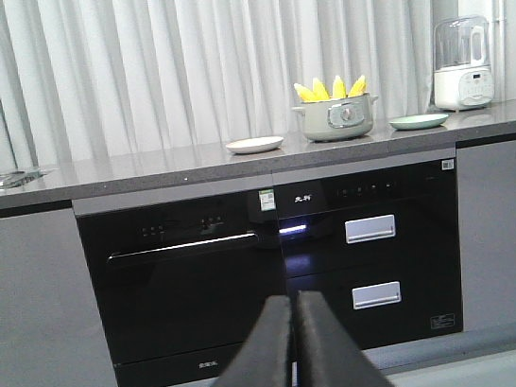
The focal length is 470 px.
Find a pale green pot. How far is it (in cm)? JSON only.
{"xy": [336, 117], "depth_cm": 150.3}
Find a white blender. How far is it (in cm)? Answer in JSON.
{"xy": [462, 63], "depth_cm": 194.3}
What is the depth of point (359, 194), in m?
1.49
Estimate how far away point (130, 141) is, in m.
2.00
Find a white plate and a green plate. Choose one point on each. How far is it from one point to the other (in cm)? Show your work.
White plate: at (253, 145), depth ≈ 161.3 cm
Green plate: at (419, 121), depth ≈ 162.1 cm
Offset in the image plane ≈ 57.3 cm
Depth offset = 162.1 - 161.3 = 0.8 cm
Total distance = √(offset in the image plane² + depth offset²) = √(57.3² + 0.8²) = 57.3 cm
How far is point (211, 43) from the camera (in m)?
1.93
